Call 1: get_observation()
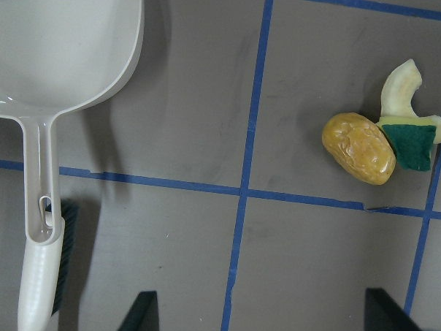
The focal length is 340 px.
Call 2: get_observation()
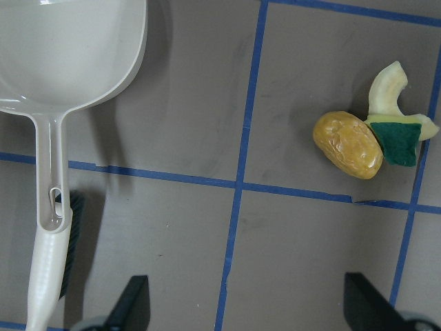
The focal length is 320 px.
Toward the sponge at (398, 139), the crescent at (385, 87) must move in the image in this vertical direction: down.
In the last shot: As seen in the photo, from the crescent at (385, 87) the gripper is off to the left.
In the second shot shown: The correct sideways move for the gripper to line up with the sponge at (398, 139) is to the right.
